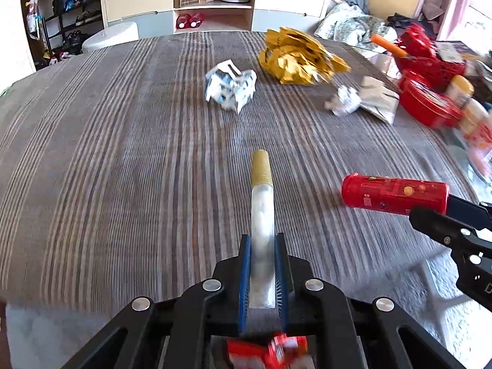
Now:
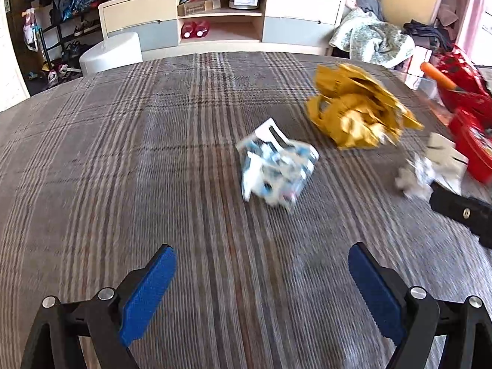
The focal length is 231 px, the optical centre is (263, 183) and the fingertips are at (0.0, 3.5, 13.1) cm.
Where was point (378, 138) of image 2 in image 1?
[311, 75]
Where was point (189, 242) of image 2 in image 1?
[168, 127]
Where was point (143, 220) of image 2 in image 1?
[140, 119]
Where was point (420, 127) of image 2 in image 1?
[349, 69]
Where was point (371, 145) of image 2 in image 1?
[306, 81]
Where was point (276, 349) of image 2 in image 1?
[215, 186]
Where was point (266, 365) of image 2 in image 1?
[206, 196]
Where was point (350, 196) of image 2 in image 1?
[285, 109]
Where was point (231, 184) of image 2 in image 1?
[201, 100]
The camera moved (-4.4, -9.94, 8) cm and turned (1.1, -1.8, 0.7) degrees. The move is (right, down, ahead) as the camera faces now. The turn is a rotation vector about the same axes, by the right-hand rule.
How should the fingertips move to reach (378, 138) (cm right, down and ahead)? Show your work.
Match in image 1: (311, 75)
Lens distortion: too large to triangulate
Estimated depth ≈ 22.1 cm
Right of the camera ≈ 12.3 cm
Down from the camera ≈ -4.7 cm
Offset = (right, down, depth) − fingertips = (12.3, -4.7, 22.1) − (0.0, 3.5, 13.1) = (12.3, -8.2, 9.0) cm
Would the fingertips close on that exact spot? no
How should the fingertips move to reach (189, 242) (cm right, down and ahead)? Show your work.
Match in image 1: (168, 127)
Lens distortion: too large to triangulate
Estimated depth ≈ 15.9 cm
Right of the camera ≈ -5.4 cm
Down from the camera ≈ 4.3 cm
Offset = (right, down, depth) − fingertips = (-5.4, 4.3, 15.9) − (0.0, 3.5, 13.1) = (-5.4, 0.8, 2.8) cm
Would the fingertips close on that exact spot? no
